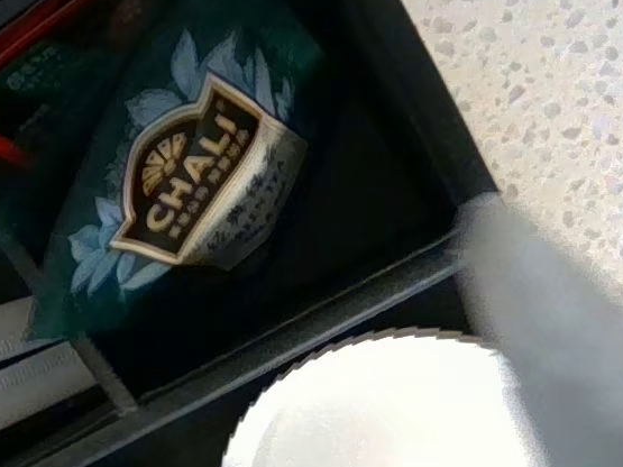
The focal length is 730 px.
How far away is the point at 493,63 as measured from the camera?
0.20 meters

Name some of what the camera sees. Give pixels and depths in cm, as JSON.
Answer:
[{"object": "teal sachet", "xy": [185, 167], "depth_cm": 15.4}, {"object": "red packet", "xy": [39, 45], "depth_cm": 13.9}]

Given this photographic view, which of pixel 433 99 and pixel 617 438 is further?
pixel 433 99

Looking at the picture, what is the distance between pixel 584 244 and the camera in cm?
20.2

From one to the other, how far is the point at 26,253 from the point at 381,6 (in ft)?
0.28

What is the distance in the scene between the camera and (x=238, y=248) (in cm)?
18.0

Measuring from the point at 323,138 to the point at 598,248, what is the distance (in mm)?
75

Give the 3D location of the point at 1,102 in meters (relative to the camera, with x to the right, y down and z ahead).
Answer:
(-0.064, -0.028, 0.142)

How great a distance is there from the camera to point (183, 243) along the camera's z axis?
163 millimetres

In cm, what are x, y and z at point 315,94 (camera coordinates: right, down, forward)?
(0.0, -3.4, 18.5)

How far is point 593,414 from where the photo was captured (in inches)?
3.66

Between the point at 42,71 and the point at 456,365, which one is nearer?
the point at 42,71

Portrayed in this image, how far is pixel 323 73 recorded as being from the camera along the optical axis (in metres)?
0.19

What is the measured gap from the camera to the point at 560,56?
20.0 cm

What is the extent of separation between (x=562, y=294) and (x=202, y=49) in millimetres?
84

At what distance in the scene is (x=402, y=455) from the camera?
196 mm

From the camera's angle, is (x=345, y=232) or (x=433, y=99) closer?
(x=433, y=99)

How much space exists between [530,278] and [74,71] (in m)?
0.10
